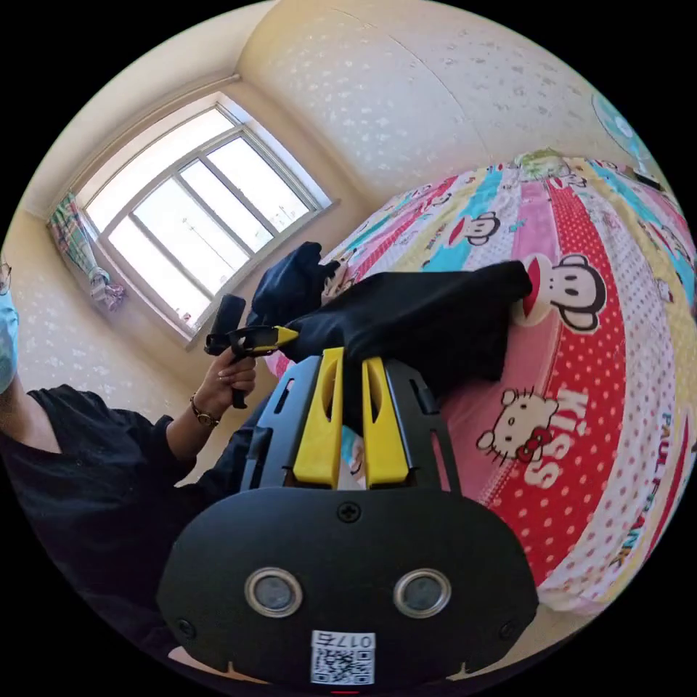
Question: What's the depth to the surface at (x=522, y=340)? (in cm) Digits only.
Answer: 18.1

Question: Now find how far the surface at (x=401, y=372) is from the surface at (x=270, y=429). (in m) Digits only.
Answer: 0.066

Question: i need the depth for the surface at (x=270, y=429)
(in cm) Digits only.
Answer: 7.3

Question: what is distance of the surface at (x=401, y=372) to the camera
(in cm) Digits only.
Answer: 9.8

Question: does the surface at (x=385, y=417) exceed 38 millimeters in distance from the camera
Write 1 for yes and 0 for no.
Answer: 1

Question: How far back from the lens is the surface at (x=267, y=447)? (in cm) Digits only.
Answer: 6.8

